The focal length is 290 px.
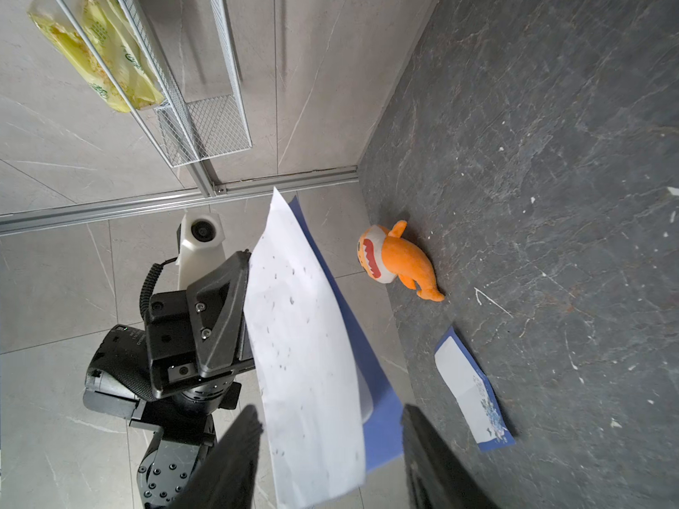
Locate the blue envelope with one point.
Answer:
(382, 432)

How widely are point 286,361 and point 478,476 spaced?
56.5cm

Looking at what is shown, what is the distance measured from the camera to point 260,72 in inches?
18.67

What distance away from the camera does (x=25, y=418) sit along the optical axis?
60.2 centimetres

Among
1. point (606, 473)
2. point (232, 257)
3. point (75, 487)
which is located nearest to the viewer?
point (232, 257)

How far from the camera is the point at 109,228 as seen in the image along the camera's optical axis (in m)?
0.71

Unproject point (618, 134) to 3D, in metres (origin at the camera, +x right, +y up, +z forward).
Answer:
(0.224, 0.090, 0.233)

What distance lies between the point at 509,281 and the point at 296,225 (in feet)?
1.09

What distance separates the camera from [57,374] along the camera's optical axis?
62.9 cm

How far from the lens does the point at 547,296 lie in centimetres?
31.8

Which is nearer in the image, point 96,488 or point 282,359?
point 282,359

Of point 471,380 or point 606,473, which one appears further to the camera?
point 471,380

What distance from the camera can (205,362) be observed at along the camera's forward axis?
183mm

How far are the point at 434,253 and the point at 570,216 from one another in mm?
244

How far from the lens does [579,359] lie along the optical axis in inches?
11.71

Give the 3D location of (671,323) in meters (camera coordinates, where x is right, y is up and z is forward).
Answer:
(0.254, -0.049, 0.224)

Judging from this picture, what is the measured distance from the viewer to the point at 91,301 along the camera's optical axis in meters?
0.67

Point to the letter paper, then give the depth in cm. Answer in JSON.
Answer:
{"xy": [298, 335], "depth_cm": 12.9}

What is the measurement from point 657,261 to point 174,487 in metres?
0.43
